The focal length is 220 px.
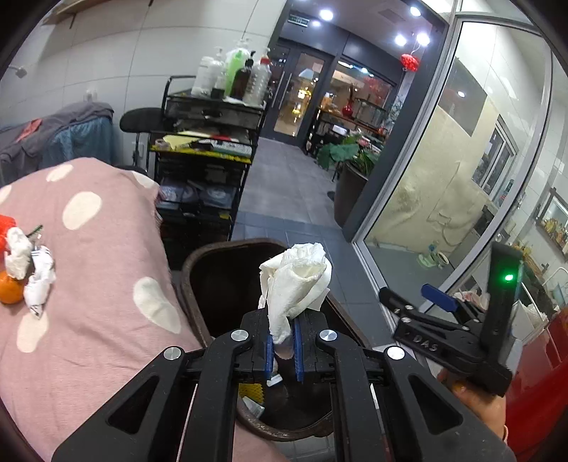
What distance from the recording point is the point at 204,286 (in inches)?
13.60

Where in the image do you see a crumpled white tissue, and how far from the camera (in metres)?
[294, 280], 0.088 metres

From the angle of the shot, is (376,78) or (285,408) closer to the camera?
(285,408)

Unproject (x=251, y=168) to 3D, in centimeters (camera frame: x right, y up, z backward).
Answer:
(-41.6, 86.5, -258.4)

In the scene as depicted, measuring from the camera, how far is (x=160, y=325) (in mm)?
167

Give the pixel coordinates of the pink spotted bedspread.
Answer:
(88, 284)

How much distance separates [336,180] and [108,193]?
128.93 inches

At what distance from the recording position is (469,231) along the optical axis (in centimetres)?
188.9

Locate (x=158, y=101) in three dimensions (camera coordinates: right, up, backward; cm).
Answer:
(-68.1, 73.5, -85.5)

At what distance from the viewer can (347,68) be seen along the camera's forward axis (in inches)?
123.52

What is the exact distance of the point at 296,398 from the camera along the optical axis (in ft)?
1.323

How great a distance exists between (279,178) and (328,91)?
8.008 feet

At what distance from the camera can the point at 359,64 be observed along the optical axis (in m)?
3.072

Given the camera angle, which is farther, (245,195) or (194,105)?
(245,195)

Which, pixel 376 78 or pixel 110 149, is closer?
pixel 110 149

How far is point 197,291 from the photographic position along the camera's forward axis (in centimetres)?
33.2

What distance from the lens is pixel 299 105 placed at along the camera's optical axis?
3643mm

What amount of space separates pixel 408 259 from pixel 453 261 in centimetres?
100.9

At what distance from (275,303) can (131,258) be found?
0.665 ft
